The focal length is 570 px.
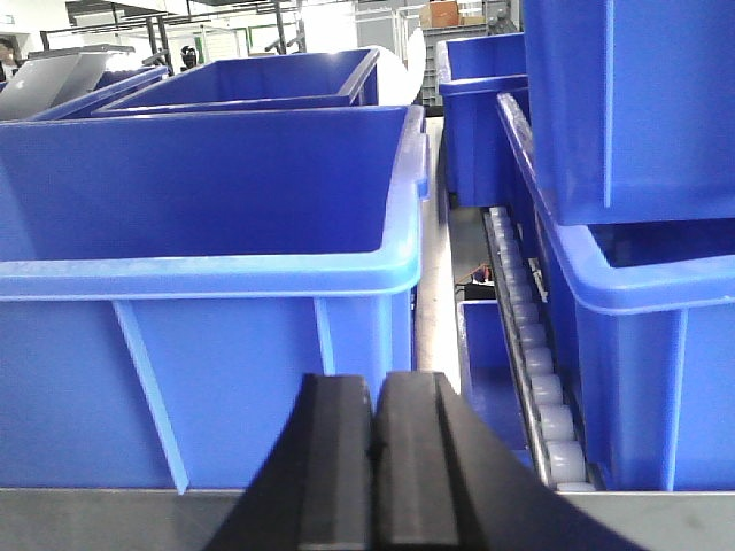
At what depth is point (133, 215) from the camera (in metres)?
0.63

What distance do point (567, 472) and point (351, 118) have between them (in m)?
0.37

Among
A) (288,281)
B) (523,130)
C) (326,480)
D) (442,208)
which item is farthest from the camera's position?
(442,208)

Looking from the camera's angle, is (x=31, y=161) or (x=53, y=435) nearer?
(x=53, y=435)

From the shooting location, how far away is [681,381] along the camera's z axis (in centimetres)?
27.8

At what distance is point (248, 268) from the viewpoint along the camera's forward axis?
256 mm

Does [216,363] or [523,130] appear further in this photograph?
[523,130]

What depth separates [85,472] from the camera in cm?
34.0

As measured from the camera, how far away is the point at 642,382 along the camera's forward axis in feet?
0.94

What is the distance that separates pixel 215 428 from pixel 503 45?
93.2cm

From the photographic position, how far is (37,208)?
635 mm

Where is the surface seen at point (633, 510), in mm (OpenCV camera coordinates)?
(143, 137, 308)

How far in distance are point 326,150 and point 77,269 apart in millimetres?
353

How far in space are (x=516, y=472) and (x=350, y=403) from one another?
0.100 feet

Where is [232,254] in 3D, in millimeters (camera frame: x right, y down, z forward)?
(-149, -1, 629)

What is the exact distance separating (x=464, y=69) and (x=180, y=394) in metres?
0.92

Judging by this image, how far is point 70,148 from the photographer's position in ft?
1.99

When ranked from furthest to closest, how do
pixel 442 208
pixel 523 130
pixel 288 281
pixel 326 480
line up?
pixel 442 208
pixel 523 130
pixel 288 281
pixel 326 480

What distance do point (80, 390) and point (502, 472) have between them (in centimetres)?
28.9

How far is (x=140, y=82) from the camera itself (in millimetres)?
1093

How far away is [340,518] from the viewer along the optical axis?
7.3cm

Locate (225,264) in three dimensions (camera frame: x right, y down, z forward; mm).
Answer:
(-64, 4, 256)

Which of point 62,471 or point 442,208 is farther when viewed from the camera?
point 442,208
